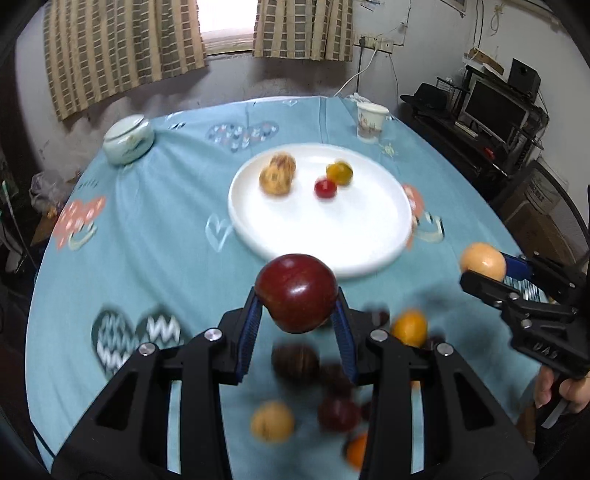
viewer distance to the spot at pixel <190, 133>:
18 inches
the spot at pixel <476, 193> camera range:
15 inches
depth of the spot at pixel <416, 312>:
8 inches
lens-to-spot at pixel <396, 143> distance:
18 inches
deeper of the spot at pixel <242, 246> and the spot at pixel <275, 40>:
the spot at pixel <275, 40>
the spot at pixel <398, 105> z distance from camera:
46 inches
